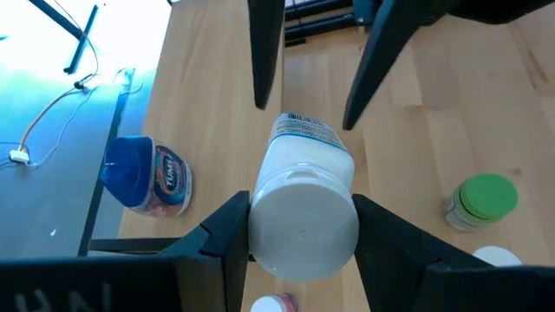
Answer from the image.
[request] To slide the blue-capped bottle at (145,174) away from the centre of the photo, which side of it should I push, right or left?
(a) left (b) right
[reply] b
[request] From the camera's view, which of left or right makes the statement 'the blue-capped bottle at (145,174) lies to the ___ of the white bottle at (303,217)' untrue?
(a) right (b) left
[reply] a
